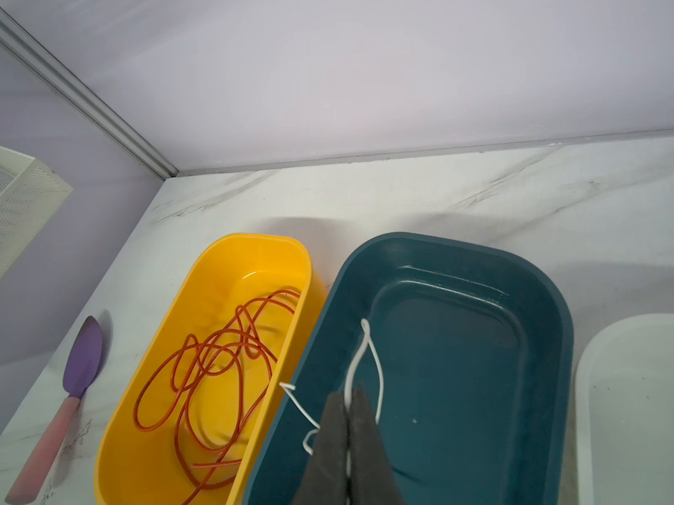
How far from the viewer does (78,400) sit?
1.296 feet

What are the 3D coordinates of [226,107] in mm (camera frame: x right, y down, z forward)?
(-172, -213, 442)

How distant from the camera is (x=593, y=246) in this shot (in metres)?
0.235

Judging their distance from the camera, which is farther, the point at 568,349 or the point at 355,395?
the point at 568,349

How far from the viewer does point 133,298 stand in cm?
46.4

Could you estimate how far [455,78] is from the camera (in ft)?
0.975

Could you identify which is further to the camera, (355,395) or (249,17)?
(249,17)

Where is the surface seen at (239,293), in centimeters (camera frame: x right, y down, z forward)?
(-12.4, 4.9, 36.9)

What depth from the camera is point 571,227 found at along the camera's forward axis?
250mm

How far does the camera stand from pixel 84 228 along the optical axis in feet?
1.773

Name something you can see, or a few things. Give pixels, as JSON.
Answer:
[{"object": "white cable", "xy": [365, 323]}]

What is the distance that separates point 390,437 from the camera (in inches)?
9.09

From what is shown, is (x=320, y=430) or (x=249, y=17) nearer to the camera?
(x=320, y=430)

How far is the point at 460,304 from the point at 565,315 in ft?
0.297

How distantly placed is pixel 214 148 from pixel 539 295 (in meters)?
0.557

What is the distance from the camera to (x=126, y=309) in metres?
0.457

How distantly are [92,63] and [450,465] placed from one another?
0.681 m

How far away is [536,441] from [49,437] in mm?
512
